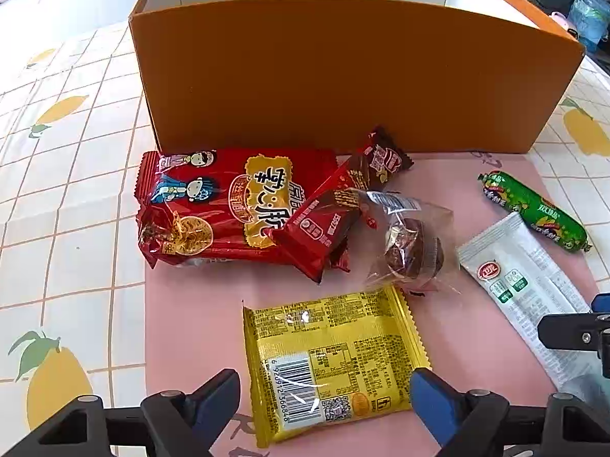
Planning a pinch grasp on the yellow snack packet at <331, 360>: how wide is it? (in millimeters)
82 mm
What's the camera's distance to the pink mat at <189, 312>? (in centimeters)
18.6 cm
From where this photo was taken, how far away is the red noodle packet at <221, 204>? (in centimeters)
18.9 cm
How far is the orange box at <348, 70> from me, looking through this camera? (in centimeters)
18.9 cm
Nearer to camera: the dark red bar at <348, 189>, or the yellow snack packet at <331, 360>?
the yellow snack packet
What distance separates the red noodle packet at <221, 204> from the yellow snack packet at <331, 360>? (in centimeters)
9.6 cm
